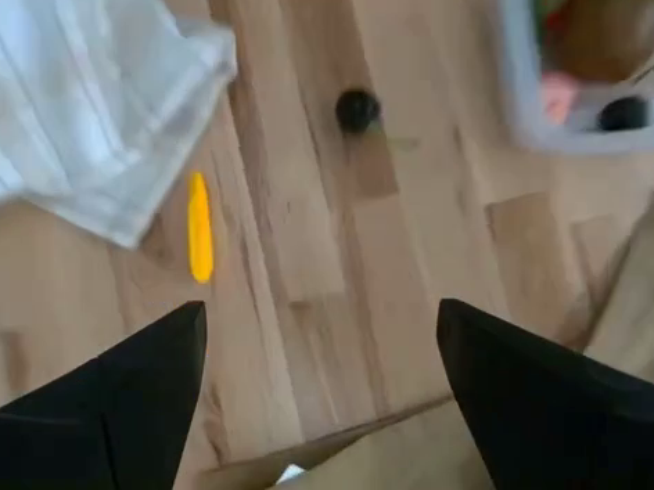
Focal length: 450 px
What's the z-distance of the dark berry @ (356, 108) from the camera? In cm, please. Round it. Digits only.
26
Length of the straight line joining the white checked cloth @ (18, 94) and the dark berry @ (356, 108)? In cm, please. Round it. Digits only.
19
